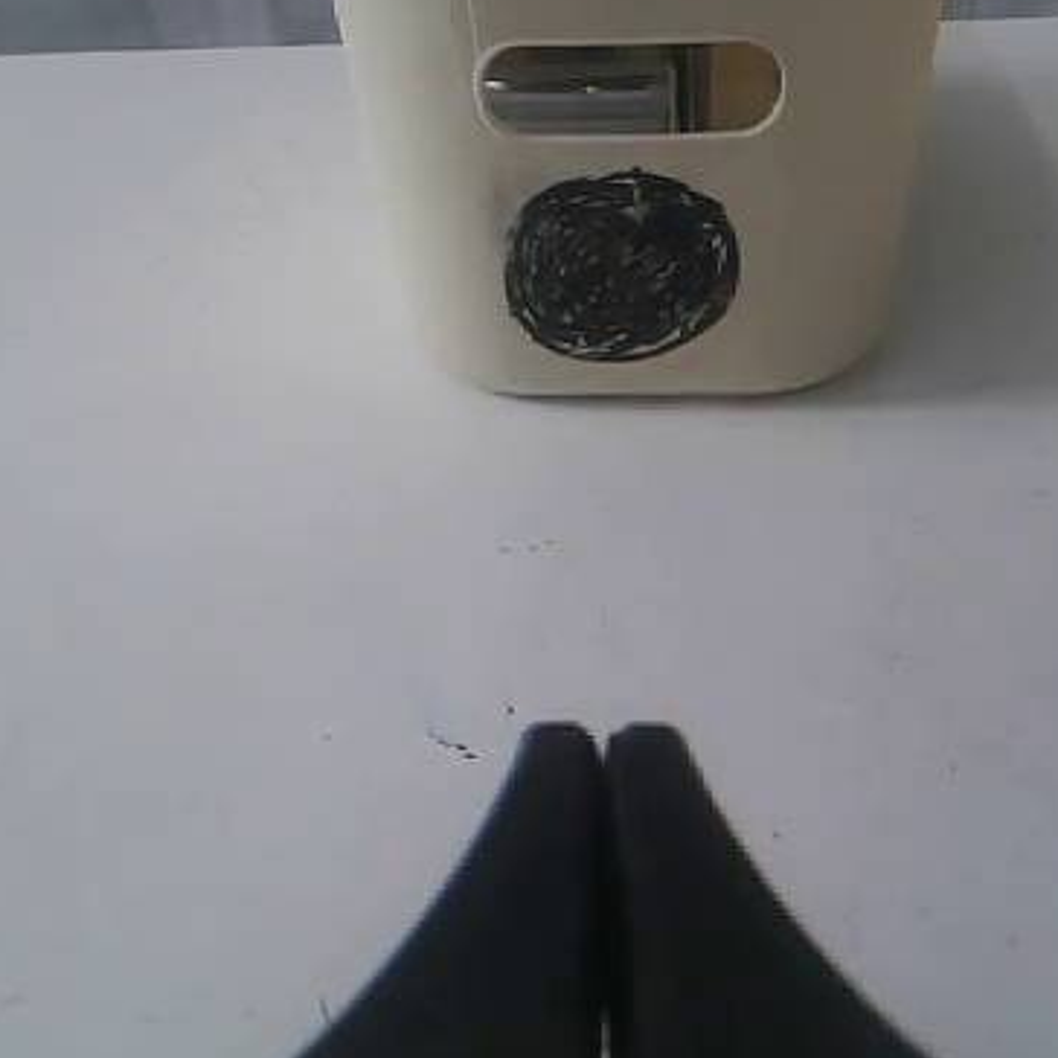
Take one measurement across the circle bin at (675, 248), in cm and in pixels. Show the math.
Physical size ≈ 15.7 cm
Opposite edges: (358, 104), (925, 104)
Apparent size = 925 − 358 = 567 px
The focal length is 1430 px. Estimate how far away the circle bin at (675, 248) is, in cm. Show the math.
Depth = focal length × physical size / apparent size = 1430 × 15.7 / 567 = 39.6 cm
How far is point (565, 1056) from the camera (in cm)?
7.2
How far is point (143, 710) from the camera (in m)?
0.34
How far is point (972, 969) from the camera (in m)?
0.28
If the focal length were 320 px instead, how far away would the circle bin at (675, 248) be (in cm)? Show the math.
Depth = focal length × physical size / apparent size = 320 × 15.7 / 567 = 8.9 cm
